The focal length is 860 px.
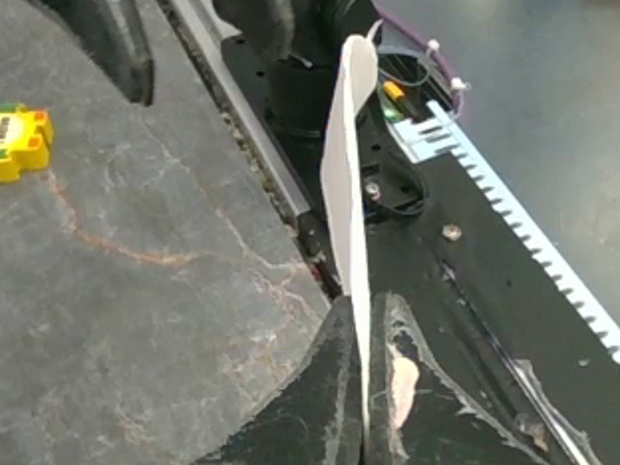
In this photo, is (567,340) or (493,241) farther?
(493,241)

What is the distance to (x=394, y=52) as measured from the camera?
61.6 centimetres

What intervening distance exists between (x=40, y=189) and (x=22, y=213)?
0.02m

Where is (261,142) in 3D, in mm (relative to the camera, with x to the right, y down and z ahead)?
(-31, -60, 567)

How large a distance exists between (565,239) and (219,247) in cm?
20.6

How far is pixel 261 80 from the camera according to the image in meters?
0.59

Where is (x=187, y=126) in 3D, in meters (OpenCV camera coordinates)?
(-0.080, -0.071, 0.581)

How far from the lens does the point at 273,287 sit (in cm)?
49.4

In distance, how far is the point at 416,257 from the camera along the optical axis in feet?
1.65

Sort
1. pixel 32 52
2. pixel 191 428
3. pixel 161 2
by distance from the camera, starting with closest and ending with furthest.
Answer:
pixel 191 428 < pixel 32 52 < pixel 161 2

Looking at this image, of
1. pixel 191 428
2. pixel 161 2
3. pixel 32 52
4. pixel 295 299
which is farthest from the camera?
pixel 161 2

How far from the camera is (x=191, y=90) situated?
1.992 ft

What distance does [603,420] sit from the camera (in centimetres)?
42.7

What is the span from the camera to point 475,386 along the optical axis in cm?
44.7

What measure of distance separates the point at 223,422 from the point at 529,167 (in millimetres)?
253

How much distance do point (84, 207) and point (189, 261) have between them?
0.267ft

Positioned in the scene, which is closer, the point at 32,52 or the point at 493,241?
the point at 493,241

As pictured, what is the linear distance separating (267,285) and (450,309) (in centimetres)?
10.4

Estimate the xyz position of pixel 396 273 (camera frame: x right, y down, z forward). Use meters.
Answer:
(0.051, 0.023, 0.495)

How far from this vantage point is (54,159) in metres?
0.57

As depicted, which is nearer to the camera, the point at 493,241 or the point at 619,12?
the point at 493,241

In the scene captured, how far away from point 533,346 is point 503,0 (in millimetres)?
321

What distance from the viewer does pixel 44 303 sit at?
493 mm
